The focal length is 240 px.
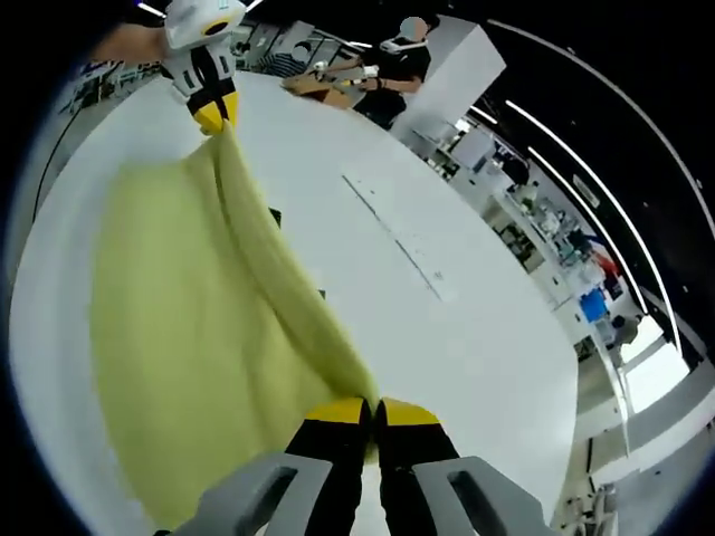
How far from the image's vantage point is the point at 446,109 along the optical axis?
2185 millimetres

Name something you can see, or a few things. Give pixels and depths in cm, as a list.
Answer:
- strip [397,235]: 36.9 cm
- garment [191,335]: 12.2 cm

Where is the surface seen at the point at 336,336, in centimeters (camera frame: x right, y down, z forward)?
(-1.9, 2.8, 13.4)

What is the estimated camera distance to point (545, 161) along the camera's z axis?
4.301 m

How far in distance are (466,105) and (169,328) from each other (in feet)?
11.517

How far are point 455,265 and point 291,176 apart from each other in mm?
321

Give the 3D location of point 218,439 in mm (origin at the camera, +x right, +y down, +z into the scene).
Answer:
(-88, 88, 96)

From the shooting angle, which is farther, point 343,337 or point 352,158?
point 352,158

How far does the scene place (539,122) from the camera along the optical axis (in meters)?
2.850

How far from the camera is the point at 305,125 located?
51.8 centimetres

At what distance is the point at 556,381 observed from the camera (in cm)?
39.4

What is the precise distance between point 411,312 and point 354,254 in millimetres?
98

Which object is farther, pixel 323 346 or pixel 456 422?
pixel 456 422

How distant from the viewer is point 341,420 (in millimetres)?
83

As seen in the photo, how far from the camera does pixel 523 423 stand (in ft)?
0.838

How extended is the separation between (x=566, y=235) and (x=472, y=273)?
19.300 ft

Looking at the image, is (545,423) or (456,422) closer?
(456,422)

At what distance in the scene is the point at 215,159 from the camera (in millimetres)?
190
